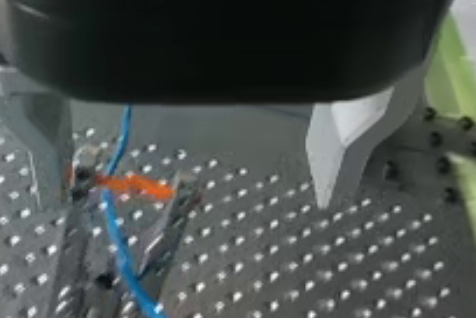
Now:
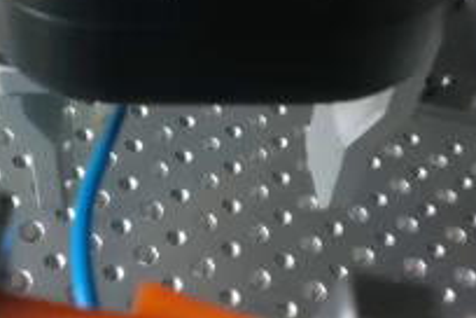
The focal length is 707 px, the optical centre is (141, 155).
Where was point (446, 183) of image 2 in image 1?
[354, 224]
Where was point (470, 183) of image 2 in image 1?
[372, 225]
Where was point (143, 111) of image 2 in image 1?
[146, 168]
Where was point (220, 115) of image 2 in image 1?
[199, 173]
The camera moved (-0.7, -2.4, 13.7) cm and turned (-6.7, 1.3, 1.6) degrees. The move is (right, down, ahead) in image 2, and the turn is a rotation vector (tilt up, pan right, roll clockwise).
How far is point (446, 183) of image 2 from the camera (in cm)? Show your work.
Match in image 1: (354, 224)
Lens distortion: small
Corrected for the turn = (354, 224) rotated by (6.7, -1.3, -1.6) degrees = (336, 135)
Shift in x = 336 - 446 = -110 px
Pixels from centre = 336 - 141 = 195 px
Depth = (focal length * move right - pixels from centre * move ahead) / shift = (707 * (-0.7) - 195 * 13.7) / (-110) = (-494.9 - 2671.5) / (-110) = -3166.4 / (-110) = 28.8 cm
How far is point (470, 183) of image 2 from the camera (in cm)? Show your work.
Match in image 1: (372, 225)
Lens distortion: small
Corrected for the turn = (372, 225) rotated by (6.7, -1.3, -1.6) degrees = (354, 136)
Shift in x = 354 - 470 = -116 px
Pixels from centre = 354 - 141 = 213 px
Depth = (focal length * move right - pixels from centre * move ahead) / shift = (707 * (-0.7) - 213 * 13.7) / (-116) = (-494.9 - 2918.1) / (-116) = -3413 / (-116) = 29.4 cm
